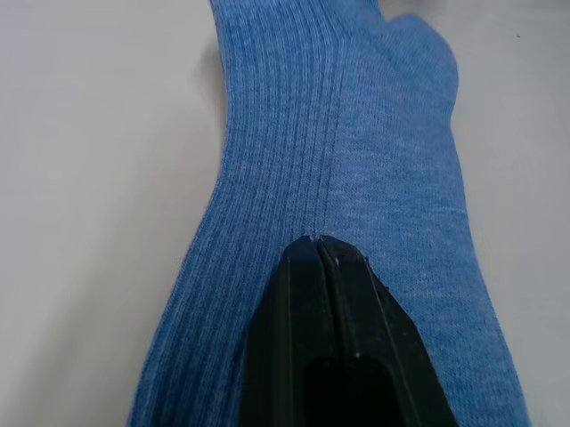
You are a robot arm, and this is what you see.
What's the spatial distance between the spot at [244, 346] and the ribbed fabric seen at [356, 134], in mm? Roughly 74 millimeters
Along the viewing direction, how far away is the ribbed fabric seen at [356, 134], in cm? Roughly 11.5 centimeters
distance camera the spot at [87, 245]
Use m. Roughly 0.102 meters
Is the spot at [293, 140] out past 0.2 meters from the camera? No
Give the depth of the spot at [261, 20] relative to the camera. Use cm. Roughly 12.1 centimeters
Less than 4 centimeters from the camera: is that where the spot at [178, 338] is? No
